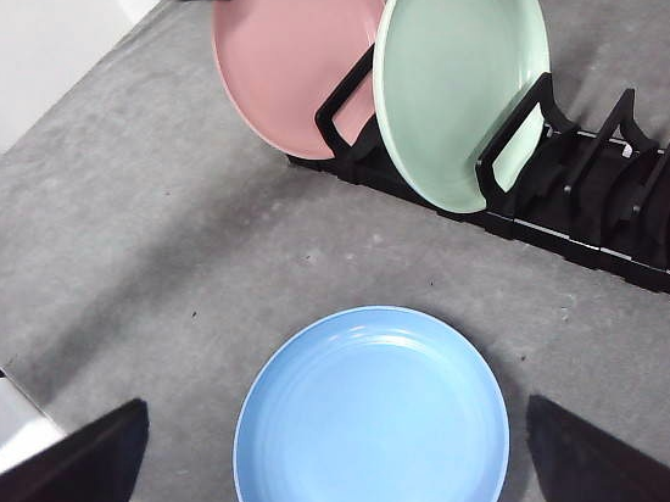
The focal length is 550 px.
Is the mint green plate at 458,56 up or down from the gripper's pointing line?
It's up in the gripper's frame.
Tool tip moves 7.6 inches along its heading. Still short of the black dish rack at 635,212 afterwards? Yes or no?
Yes.
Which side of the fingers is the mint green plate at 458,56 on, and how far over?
My estimate is 9.5 centimeters right.
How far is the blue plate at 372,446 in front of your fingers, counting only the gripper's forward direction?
Still 22.2 centimeters.
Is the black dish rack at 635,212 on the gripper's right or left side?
It's right for the black dish rack at 635,212.
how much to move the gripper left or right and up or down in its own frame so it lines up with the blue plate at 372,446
It's 2.5 centimeters right and 18.1 centimeters down in the gripper's frame.
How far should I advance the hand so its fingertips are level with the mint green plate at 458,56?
36.3 centimeters more.
